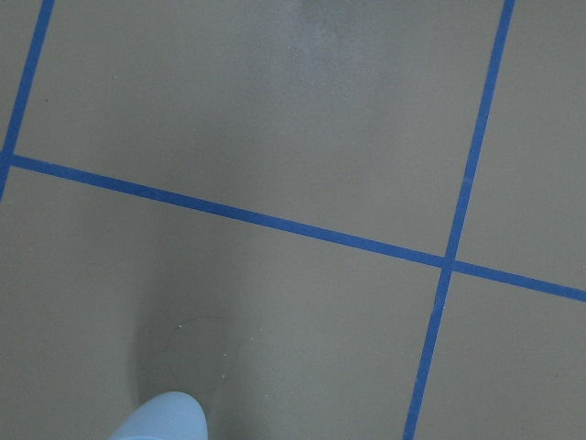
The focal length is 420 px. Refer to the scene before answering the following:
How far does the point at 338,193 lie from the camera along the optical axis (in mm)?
384

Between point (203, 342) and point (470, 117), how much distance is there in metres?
0.32

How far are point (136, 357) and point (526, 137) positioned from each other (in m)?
0.41

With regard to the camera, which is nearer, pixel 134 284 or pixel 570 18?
pixel 134 284

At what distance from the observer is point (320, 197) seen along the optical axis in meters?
0.38

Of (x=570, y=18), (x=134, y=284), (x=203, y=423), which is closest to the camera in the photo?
(x=203, y=423)

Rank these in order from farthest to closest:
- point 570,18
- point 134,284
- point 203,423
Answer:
point 570,18, point 134,284, point 203,423

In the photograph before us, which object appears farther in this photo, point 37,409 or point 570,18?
point 570,18

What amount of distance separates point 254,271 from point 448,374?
0.667 feet

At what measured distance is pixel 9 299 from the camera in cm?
36.3

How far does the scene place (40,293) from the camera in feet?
1.20

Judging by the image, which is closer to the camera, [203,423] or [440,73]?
[203,423]

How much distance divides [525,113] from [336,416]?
332 mm

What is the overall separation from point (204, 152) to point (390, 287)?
0.682ft

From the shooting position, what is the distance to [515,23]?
39.7 cm

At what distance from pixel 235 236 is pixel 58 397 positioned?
0.21 m

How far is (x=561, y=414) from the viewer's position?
1.307 ft

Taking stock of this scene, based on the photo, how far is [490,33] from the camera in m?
0.40

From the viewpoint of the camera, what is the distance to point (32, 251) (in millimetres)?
365

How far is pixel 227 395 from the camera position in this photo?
14.82 inches

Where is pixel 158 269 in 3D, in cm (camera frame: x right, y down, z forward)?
(-11.9, 4.5, 37.3)

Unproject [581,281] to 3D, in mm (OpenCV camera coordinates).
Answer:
(274, 60, 400)

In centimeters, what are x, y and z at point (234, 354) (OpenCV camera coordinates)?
(-5.2, 12.1, 37.7)
